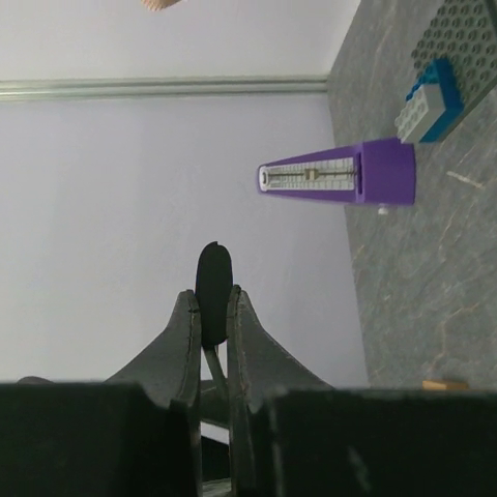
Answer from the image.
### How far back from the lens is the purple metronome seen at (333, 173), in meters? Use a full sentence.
The estimated depth of the purple metronome seen at (333, 173) from the camera is 0.595 m.

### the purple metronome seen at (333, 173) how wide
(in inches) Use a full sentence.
The width across the purple metronome seen at (333, 173) works out to 2.8 in.

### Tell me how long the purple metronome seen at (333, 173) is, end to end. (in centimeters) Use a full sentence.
Based on the photo, the length of the purple metronome seen at (333, 173) is estimated at 20.4 cm.

